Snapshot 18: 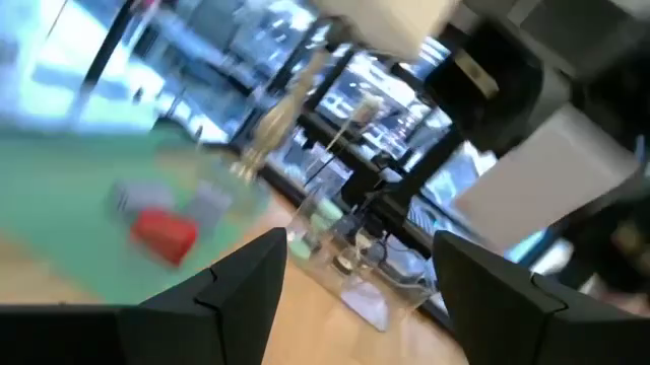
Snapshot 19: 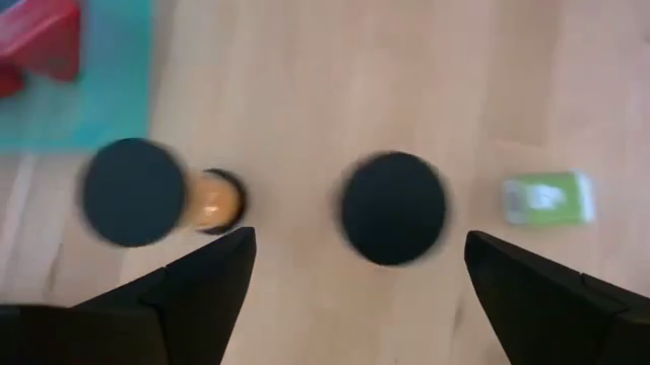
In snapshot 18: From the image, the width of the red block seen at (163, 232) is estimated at 6.1cm.
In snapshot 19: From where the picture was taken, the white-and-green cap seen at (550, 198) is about 19.2cm away.
